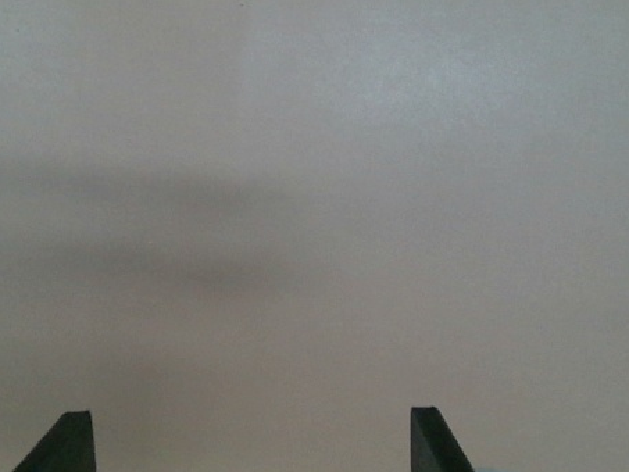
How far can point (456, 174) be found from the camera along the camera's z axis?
58.5 cm

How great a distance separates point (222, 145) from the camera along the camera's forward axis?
0.581 m

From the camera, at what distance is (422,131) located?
1.888ft

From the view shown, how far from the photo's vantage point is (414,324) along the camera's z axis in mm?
619

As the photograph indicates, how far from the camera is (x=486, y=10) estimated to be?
55.0 cm

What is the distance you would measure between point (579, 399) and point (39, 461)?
648mm

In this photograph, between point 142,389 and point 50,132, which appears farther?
point 142,389

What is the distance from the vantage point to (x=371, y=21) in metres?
0.553

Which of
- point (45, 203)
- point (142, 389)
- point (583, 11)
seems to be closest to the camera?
point (583, 11)

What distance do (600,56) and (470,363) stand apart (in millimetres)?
358

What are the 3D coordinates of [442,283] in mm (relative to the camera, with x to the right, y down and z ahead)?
(142, 53, 609)

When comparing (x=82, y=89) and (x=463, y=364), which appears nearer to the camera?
(x=82, y=89)

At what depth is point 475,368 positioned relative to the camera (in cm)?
62.9

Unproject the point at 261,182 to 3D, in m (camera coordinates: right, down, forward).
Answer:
(-0.058, -0.059, 0.588)

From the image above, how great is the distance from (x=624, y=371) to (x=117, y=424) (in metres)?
0.598

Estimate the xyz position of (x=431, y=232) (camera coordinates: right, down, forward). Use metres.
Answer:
(0.128, -0.004, 0.598)

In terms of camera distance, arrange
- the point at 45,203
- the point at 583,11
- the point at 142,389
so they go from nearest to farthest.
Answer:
the point at 583,11
the point at 45,203
the point at 142,389

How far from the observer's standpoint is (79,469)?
0.140 meters

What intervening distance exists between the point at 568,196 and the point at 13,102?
24.26 inches

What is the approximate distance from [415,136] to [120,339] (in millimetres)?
411

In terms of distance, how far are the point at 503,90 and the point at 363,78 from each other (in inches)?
5.79

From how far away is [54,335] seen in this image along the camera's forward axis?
24.65 inches

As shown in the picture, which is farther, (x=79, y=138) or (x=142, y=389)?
(x=142, y=389)
